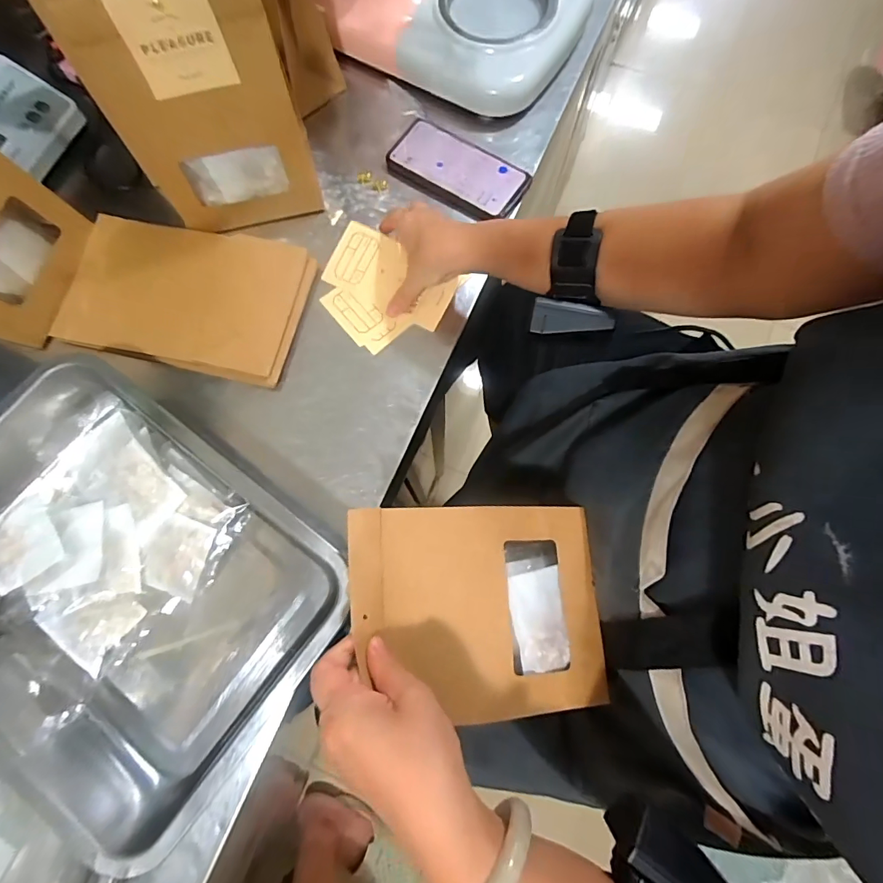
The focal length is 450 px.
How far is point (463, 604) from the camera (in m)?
0.33
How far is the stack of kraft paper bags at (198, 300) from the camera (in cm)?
47.4
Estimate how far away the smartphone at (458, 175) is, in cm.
52.0
